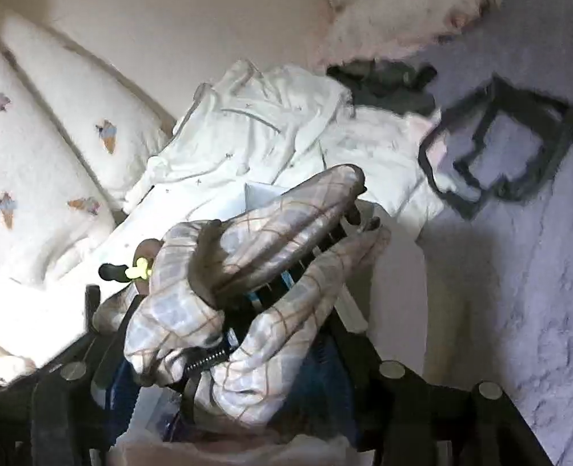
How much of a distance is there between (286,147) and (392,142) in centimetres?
13.3

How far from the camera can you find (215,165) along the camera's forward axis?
456 millimetres

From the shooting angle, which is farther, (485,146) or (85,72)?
(85,72)

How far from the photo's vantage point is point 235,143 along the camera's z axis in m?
0.439

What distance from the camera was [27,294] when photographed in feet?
1.387

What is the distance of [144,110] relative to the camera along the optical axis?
0.489 meters

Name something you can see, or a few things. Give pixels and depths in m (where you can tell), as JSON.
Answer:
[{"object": "bunched plaid cloth", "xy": [282, 211]}, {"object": "rumpled white quilt", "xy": [271, 125], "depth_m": 0.423}]

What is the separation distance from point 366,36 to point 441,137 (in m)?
0.338

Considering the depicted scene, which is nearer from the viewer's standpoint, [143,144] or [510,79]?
[510,79]

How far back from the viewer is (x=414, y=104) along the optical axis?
1.267ft

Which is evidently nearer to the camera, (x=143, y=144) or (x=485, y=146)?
(x=485, y=146)

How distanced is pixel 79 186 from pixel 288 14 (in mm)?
550

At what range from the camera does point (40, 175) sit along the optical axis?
15.28 inches

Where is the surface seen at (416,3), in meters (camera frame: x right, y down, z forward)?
(0.239, -0.377, 0.474)

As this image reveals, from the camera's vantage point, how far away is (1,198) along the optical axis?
1.172 feet

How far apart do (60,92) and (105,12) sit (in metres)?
0.176

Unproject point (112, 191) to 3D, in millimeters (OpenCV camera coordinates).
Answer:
(-256, -60, 474)

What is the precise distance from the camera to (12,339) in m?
0.422
